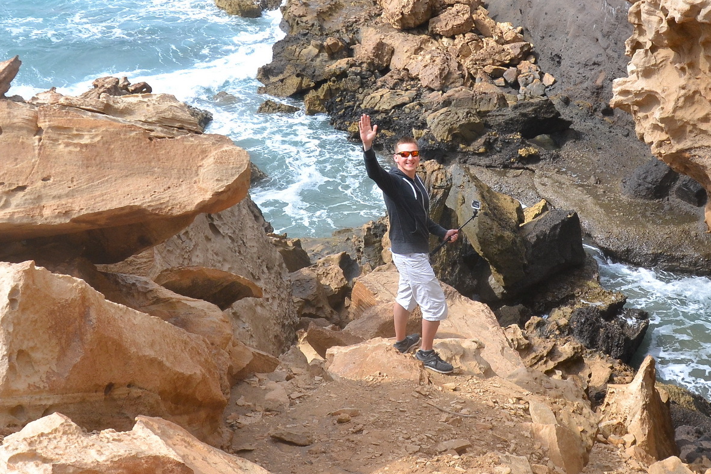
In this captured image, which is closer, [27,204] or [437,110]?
[27,204]

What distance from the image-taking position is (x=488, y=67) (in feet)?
59.4

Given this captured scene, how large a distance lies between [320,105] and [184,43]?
5.63m

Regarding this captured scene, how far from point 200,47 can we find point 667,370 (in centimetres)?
1483

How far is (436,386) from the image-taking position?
21.8 feet

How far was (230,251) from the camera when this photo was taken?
8889mm

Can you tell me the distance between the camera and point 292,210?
1603cm

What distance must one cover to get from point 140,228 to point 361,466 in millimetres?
2690

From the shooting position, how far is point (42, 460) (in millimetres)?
3726

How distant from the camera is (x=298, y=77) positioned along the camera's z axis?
1906 centimetres

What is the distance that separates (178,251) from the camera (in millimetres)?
8187

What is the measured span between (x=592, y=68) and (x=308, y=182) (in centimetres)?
616

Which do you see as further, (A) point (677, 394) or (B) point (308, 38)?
(B) point (308, 38)

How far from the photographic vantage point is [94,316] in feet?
16.1

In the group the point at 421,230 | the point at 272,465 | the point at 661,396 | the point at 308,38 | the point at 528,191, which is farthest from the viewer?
the point at 308,38

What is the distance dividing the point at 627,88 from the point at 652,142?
25.9 inches

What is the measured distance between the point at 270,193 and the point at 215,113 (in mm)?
3492

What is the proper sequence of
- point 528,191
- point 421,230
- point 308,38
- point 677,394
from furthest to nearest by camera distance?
1. point 308,38
2. point 528,191
3. point 677,394
4. point 421,230

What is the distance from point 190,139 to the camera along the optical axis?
633 cm

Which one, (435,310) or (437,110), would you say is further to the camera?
(437,110)

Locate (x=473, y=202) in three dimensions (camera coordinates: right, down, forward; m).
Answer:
(1.75, -0.52, 12.58)

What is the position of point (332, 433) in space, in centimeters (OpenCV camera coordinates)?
(-14, 127, 571)

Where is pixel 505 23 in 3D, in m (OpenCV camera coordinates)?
(3.47, -4.94, 19.16)
